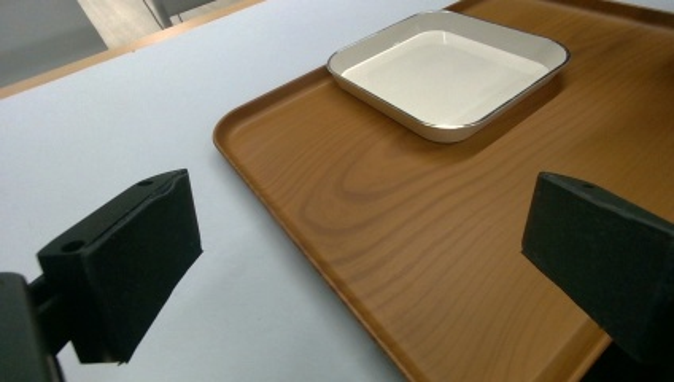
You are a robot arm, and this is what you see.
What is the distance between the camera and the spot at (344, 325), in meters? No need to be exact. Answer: The spot at (344, 325) sits about 0.17 meters away.
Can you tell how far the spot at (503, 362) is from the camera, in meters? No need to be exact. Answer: Maybe 0.15 meters.
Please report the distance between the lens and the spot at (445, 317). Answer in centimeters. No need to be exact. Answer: Its depth is about 16 centimeters.
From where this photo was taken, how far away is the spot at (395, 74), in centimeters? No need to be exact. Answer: It's about 30 centimeters away.
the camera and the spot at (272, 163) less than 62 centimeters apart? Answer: Yep.
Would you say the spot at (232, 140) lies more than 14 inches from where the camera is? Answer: Nope.
